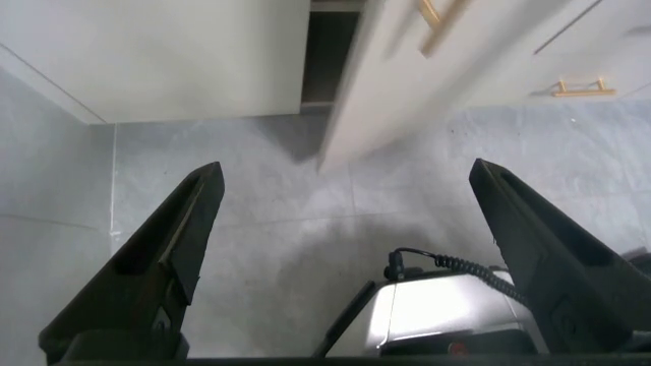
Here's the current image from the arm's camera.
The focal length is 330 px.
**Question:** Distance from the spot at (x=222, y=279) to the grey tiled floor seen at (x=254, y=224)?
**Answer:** 13.6 centimeters

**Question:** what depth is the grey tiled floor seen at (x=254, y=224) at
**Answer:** 74.9 centimeters

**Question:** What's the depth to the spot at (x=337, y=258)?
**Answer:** 75.8 centimeters

